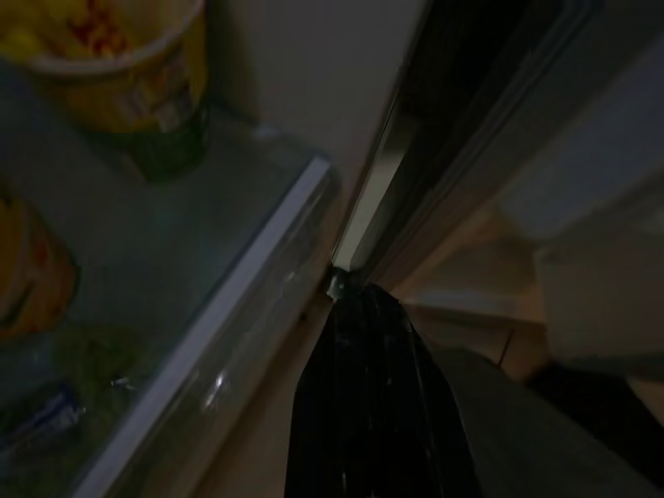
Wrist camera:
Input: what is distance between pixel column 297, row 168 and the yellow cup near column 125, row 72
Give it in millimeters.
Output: Somewhere around 114 millimeters.
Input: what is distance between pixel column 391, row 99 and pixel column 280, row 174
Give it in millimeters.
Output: Somewhere around 82 millimeters.
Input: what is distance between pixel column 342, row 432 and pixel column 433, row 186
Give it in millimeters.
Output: Somewhere around 201 millimeters.
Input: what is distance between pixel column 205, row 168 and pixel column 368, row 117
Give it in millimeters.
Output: Somewhere around 103 millimeters.
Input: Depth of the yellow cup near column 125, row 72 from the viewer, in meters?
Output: Approximately 0.172 meters.
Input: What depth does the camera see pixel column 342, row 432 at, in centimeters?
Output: The camera is 6.7 centimeters from pixel column 342, row 432.
